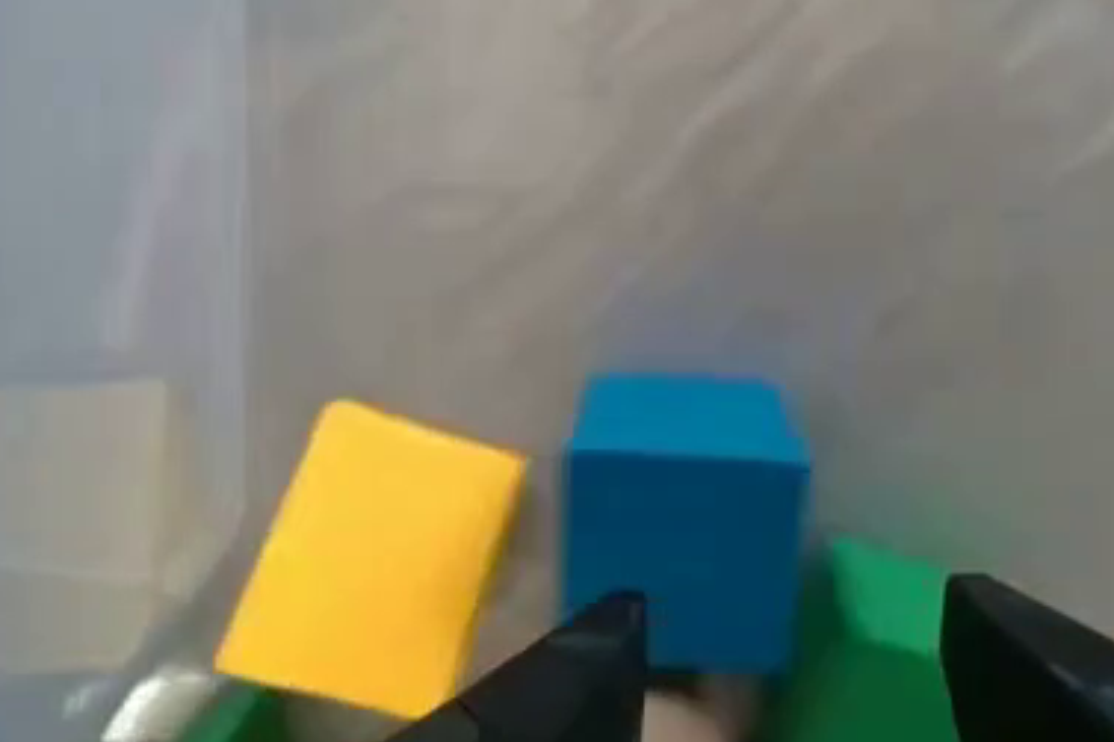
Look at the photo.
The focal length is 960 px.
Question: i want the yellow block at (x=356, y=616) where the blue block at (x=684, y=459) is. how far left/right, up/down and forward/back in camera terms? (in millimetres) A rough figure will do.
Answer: Right: 45 mm, then up: 22 mm, then back: 17 mm

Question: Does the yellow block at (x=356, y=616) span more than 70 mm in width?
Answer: No

